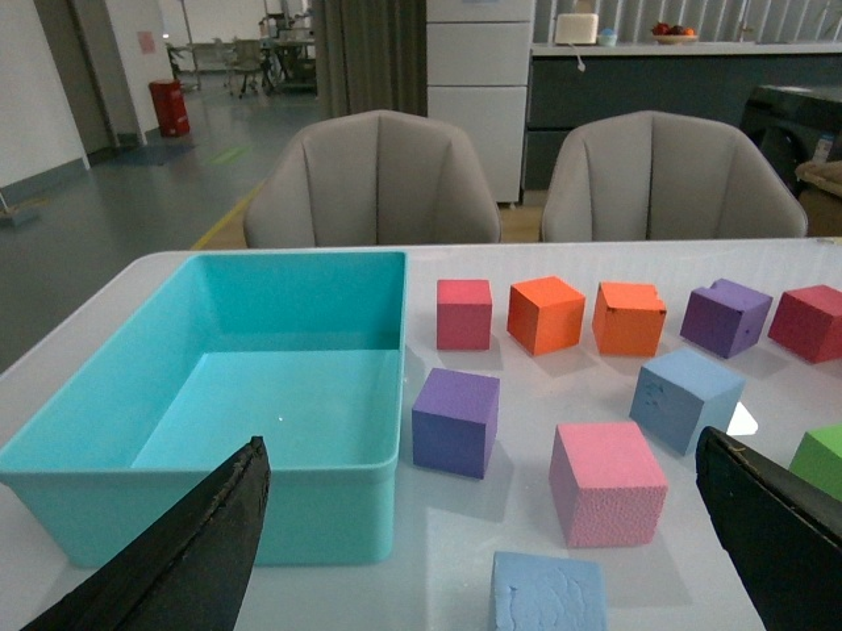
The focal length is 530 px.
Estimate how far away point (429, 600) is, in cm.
33.6
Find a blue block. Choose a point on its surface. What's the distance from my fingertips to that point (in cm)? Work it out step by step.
Where the fingertips would meet: pixel (466, 434), depth ≈ 10.2 cm
Blue block: pixel (684, 398), depth ≈ 41.9 cm
Ahead = object depth − fingertip depth = 41.9 − 10.2 = 31.7 cm
Right of the fingertips ≈ 20.3 cm
Down from the fingertips ≈ 3.9 cm
Total distance = √(ahead² + right² + down²) = √(31.7² + 20.3² + 3.9²) = 37.8 cm
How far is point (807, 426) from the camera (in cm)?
47.1
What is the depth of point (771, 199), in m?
0.983
